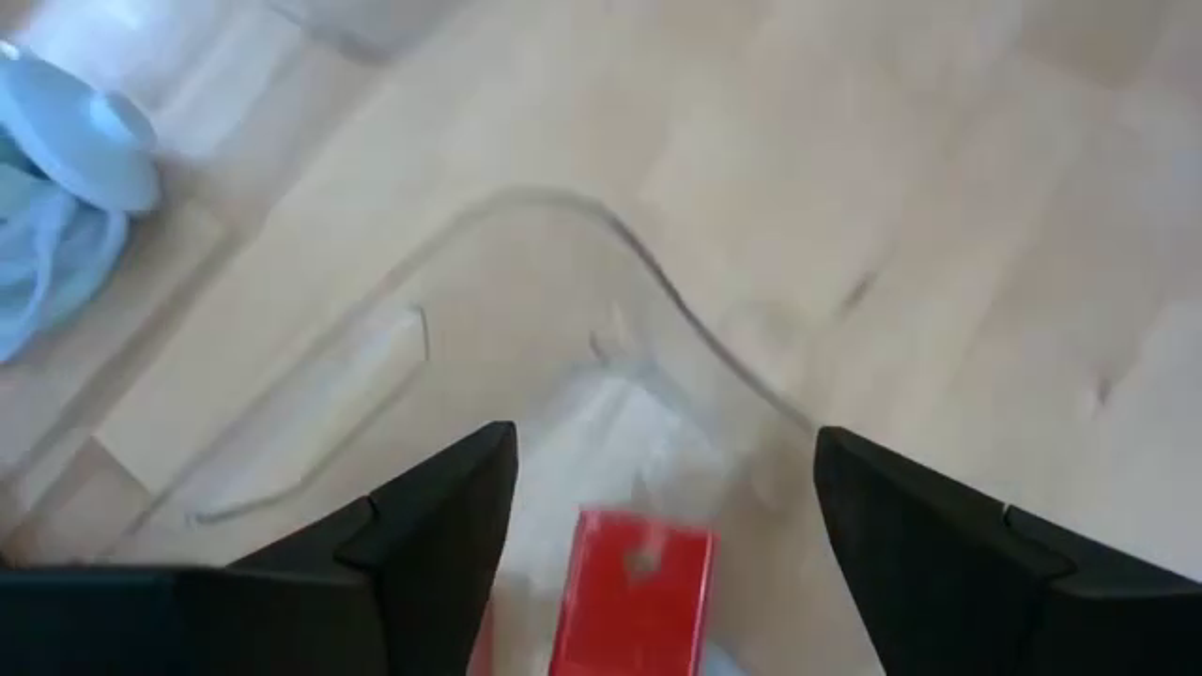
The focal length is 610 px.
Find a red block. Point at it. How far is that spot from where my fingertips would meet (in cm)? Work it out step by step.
Where the fingertips would meet: at (663, 450), depth ≈ 11.0 cm
Red block: at (635, 592), depth ≈ 18.3 cm
Forward = object depth - fingertip depth = 18.3 - 11.0 = 7.3 cm
Right of the fingertips ≈ -0.1 cm
Down from the fingertips ≈ 5.6 cm
Total distance = sqrt(forward^2 + right^2 + down^2) = sqrt(7.3^2 + (-0.1)^2 + 5.6^2) = 9.2 cm
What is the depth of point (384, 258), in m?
0.27
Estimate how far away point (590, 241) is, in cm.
25.6
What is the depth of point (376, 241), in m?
0.27
